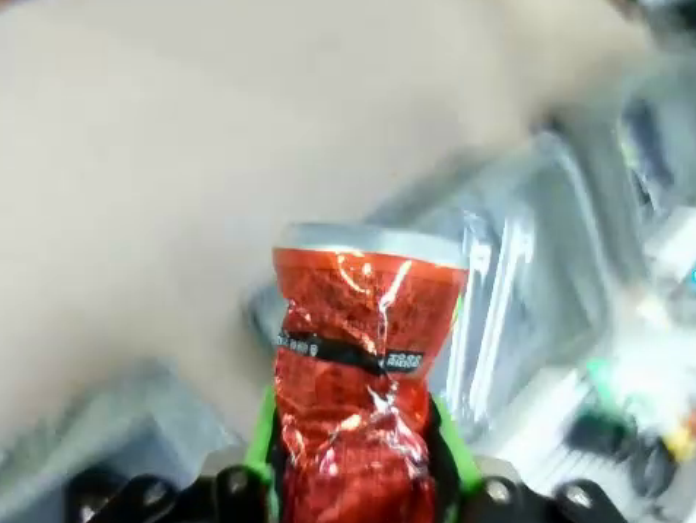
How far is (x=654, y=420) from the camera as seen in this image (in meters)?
0.769

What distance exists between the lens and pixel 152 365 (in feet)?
1.234

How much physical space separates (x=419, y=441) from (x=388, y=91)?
1.320 feet

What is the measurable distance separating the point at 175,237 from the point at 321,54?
0.203 m

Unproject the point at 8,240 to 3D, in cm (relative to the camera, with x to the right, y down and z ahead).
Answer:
(-24.8, -1.9, 33.3)

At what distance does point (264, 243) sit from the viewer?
0.420 metres

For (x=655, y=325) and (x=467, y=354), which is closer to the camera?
(x=467, y=354)

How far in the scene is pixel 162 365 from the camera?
1.249ft

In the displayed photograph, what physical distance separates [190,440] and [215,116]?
251mm

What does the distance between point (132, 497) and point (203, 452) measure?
287mm

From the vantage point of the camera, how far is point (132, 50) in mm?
374

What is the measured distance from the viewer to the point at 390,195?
468mm

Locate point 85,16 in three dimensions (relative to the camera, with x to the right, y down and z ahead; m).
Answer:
(-0.206, -0.200, 0.357)

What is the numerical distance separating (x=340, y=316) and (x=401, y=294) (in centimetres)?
1.5

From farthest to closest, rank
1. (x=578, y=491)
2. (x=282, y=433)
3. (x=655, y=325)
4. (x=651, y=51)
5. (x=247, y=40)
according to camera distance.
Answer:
(x=655, y=325)
(x=651, y=51)
(x=247, y=40)
(x=282, y=433)
(x=578, y=491)

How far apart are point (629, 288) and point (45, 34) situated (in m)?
0.703

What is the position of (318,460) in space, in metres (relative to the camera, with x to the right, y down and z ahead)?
(-0.007, 0.046, 0.117)

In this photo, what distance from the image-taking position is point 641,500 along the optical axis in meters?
0.858

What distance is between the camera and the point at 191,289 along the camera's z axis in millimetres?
393

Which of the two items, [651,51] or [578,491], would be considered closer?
[578,491]

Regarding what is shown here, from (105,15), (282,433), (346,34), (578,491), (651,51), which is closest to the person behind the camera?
(578,491)

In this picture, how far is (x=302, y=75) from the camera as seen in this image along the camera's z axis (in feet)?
1.427

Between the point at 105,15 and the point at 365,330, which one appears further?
the point at 105,15
